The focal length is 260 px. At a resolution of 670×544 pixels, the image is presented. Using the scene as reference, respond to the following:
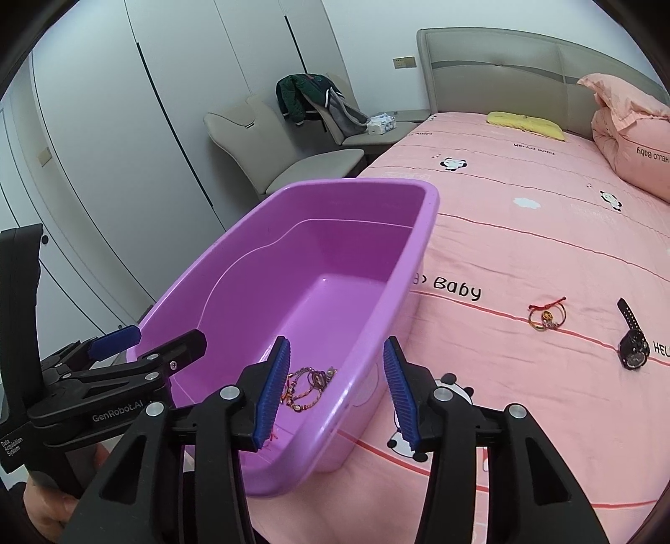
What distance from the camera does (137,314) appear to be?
53.50 inches

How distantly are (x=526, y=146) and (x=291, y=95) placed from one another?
1209 millimetres

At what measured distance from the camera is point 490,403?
0.251m

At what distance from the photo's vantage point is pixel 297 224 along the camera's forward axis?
420 mm

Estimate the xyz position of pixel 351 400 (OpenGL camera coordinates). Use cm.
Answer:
(0.8, -6.5, -13.6)

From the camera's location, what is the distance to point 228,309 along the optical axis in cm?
33.8

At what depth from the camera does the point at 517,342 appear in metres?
0.293

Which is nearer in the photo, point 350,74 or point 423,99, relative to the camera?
point 423,99

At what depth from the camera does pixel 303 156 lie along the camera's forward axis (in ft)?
4.912

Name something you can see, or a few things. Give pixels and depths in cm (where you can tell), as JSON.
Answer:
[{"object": "watch", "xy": [632, 350]}, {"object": "bracelet", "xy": [545, 318]}, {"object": "bed", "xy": [524, 251], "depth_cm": 40.3}]

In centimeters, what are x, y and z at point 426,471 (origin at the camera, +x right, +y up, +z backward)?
(10.0, -20.8, -22.0)

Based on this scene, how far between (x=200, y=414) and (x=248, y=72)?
62.63 inches

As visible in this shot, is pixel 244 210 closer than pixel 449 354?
No

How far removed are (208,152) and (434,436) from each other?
133.1 cm

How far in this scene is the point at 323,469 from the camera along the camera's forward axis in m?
0.210

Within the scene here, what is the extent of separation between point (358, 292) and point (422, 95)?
6.021ft

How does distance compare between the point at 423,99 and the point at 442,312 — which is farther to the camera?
the point at 423,99

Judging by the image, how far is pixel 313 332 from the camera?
0.406 m
